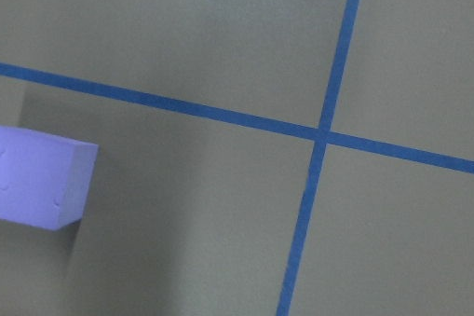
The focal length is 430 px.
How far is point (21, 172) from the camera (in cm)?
28.7
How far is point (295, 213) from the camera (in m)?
0.353
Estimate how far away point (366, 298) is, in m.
0.356
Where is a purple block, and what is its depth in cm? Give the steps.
Position in the image: (33, 174)
Edges: (21, 223), (42, 132)
Size in pixels = sqrt((42 - 21)**2 + (223 - 132)**2) = 93 px
Physical size ~ 6.2 cm
Distance = focal length * physical size / size in pixels = 430 * 6.2 / 93 = 28.7 cm
